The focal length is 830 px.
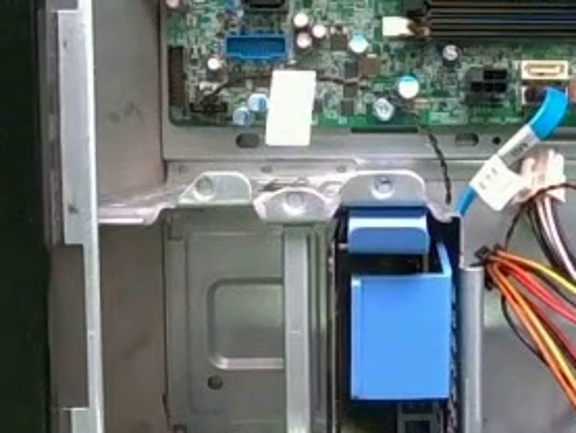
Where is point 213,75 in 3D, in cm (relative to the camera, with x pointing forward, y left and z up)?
(30.6, 2.7, 5.1)

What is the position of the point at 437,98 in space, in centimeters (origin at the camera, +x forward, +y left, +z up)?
(30.0, -5.6, 4.4)

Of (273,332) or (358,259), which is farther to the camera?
(273,332)

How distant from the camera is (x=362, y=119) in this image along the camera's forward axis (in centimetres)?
30.4

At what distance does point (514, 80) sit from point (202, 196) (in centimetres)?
16.9

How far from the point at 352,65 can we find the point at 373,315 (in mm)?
152

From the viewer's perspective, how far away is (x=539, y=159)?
0.30 m

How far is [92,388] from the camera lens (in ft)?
0.55

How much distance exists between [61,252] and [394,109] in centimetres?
16.7

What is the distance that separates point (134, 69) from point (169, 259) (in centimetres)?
8.3

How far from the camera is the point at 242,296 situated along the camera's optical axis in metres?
0.33

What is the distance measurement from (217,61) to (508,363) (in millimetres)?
162

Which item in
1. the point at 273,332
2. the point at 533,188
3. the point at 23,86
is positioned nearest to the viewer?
the point at 23,86

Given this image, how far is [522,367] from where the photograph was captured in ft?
1.05

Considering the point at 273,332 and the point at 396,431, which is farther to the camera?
the point at 273,332

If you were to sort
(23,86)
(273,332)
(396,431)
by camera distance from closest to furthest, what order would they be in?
(23,86), (396,431), (273,332)

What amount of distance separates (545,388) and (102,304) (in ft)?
0.70

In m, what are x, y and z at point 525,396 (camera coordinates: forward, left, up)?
(0.322, -0.095, -0.072)

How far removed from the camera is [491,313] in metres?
0.32

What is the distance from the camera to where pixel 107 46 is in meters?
0.25

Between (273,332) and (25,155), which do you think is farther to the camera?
(273,332)

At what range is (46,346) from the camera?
0.528ft

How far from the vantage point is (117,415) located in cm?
25.7
